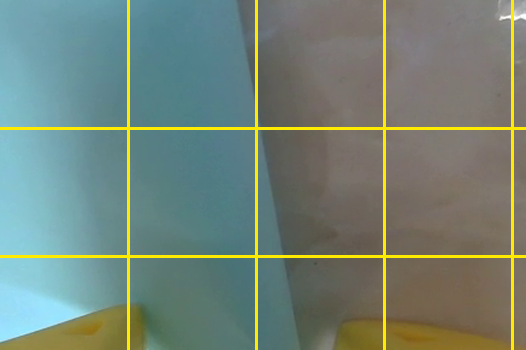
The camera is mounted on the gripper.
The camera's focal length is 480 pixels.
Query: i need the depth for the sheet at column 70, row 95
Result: About 77 millimeters from the camera.
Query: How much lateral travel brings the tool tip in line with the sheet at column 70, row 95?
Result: Roughly 30 millimeters to the left for the sheet at column 70, row 95.
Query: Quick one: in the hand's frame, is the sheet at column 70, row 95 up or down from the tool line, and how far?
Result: That's 46 millimeters up, gripper frame.
